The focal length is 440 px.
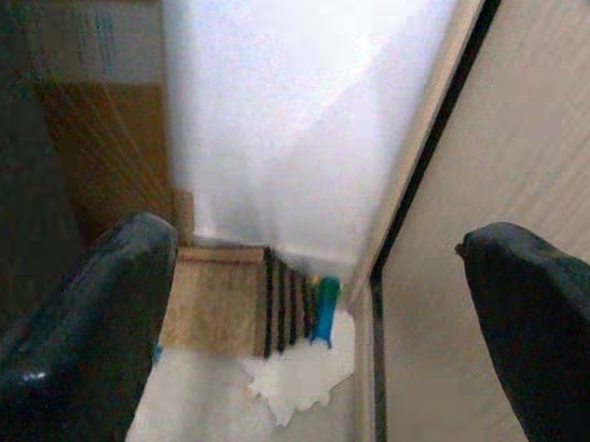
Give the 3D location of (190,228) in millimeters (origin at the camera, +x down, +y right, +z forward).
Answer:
(15, -224, 931)

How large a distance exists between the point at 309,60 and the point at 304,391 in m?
0.581

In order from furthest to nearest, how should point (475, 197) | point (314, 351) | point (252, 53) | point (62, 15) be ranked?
point (314, 351)
point (252, 53)
point (62, 15)
point (475, 197)

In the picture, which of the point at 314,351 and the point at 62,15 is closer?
the point at 62,15

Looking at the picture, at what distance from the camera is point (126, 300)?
7.1 cm

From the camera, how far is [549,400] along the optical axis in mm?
72

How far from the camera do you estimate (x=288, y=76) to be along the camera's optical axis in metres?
0.682

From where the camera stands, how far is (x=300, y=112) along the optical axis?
723 millimetres

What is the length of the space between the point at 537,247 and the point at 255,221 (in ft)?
2.728

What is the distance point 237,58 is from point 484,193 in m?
0.414

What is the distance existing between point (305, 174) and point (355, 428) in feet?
1.521

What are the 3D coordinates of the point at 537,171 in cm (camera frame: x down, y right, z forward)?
(-4.3, 21.4, 38.9)

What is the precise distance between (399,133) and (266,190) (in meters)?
0.270

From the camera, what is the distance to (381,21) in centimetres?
61.1

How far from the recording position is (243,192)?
2.809 feet

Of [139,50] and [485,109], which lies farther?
[139,50]

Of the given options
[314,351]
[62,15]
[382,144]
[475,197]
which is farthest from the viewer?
[314,351]

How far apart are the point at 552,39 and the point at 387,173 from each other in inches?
15.97

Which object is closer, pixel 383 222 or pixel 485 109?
pixel 485 109

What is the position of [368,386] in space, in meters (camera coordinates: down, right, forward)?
(0.289, 0.128, 0.767)

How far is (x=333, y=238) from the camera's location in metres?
0.913

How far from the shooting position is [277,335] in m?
0.834

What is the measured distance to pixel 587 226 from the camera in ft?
1.046
